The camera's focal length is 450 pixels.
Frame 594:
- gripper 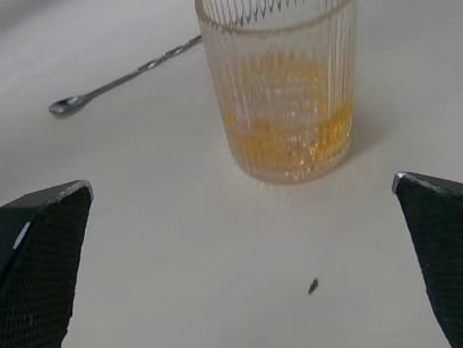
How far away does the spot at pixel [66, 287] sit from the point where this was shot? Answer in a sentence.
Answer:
Seen from the camera, the spot at pixel [66, 287] lies at a depth of 83 millimeters.
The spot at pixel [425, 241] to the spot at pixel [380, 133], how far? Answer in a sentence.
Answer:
The distance from the spot at pixel [425, 241] to the spot at pixel [380, 133] is 161 millimeters.
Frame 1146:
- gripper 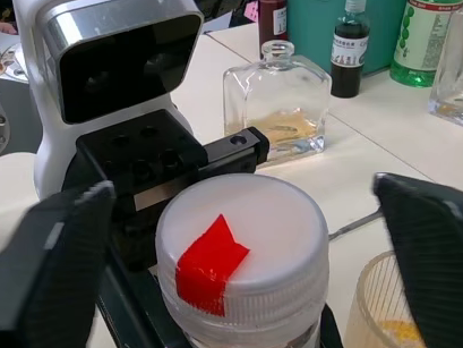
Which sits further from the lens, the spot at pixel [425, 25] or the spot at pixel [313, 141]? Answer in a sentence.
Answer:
Of the spot at pixel [313, 141] and the spot at pixel [425, 25], the one farther from the camera is the spot at pixel [425, 25].
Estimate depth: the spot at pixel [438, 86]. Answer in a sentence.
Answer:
The spot at pixel [438, 86] has a depth from the camera of 506 millimeters.
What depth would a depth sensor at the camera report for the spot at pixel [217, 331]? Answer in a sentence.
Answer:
The range from the camera to the spot at pixel [217, 331] is 95 millimeters.
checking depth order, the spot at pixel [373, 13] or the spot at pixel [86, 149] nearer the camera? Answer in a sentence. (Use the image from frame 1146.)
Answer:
Measured from the camera, the closer of the spot at pixel [373, 13] and the spot at pixel [86, 149] is the spot at pixel [86, 149].
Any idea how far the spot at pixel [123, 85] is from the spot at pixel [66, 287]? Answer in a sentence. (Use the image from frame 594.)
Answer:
The estimated distance from the spot at pixel [66, 287] to the spot at pixel [123, 85] is 242 millimeters.
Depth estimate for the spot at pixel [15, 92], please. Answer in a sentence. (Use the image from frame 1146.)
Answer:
The spot at pixel [15, 92] is at a depth of 198 millimeters.
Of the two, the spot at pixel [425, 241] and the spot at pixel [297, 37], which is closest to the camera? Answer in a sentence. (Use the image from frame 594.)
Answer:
Between the spot at pixel [425, 241] and the spot at pixel [297, 37], the one that comes first in depth is the spot at pixel [425, 241].
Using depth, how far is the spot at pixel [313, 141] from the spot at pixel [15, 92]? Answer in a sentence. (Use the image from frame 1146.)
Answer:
The spot at pixel [15, 92] lies at a distance from the spot at pixel [313, 141] of about 308 millimeters.
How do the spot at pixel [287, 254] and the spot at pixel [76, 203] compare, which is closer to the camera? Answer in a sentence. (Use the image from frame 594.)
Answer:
Of the spot at pixel [287, 254] and the spot at pixel [76, 203], nearest the camera position is the spot at pixel [76, 203].
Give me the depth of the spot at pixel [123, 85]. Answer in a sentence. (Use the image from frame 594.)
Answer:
Measured from the camera, the spot at pixel [123, 85] is 307 millimeters away.
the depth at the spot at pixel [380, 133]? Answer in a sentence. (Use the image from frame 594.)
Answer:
The distance between the lens and the spot at pixel [380, 133] is 247 millimeters.
